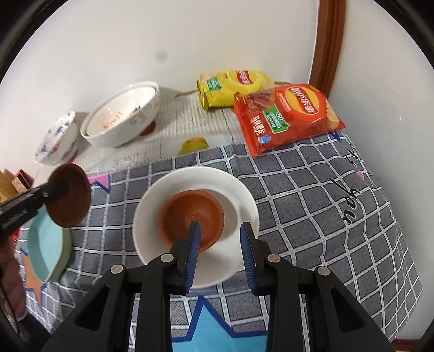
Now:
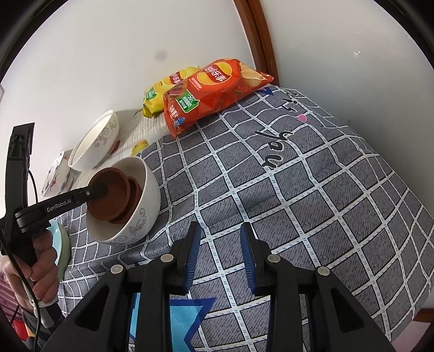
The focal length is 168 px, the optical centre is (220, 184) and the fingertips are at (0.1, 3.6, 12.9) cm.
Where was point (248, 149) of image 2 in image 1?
[328, 197]
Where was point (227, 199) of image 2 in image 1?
[318, 246]
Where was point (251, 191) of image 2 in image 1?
[334, 241]
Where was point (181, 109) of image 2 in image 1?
[269, 127]
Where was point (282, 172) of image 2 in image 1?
[354, 228]
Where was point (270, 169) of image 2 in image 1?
[347, 224]
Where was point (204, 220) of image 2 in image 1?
[297, 262]
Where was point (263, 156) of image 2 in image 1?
[342, 210]
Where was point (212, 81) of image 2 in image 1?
[301, 108]
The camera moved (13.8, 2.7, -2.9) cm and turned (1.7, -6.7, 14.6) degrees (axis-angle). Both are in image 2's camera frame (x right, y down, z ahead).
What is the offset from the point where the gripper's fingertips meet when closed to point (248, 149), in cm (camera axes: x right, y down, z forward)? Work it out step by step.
In image 1: (328, 197)
Lens distortion: too large to triangulate
Estimated depth ≈ 20.7 cm
Right of the camera = (x - centre x) * depth / focal length = (248 - 220) * 20.7 / 168 = 3.5 cm
Down from the camera = (y - centre y) * depth / focal length = (149 - 184) * 20.7 / 168 = -4.3 cm
Offset = (right, down, depth) - fingertips = (3.5, -4.3, 20.7) - (0.1, 3.6, 12.9) = (3.4, -7.9, 7.8) cm
Between the fingers? no
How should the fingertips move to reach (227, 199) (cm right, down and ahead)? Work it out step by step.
In image 1: (318, 246)
Lens distortion: too large to triangulate
Estimated depth ≈ 17.0 cm
Right of the camera = (x - centre x) * depth / focal length = (227 - 220) * 17.0 / 168 = 0.7 cm
Down from the camera = (y - centre y) * depth / focal length = (199 - 184) * 17.0 / 168 = 1.5 cm
Offset = (right, down, depth) - fingertips = (0.7, 1.5, 17.0) - (0.1, 3.6, 12.9) = (0.6, -2.1, 4.1) cm
Between the fingers? no
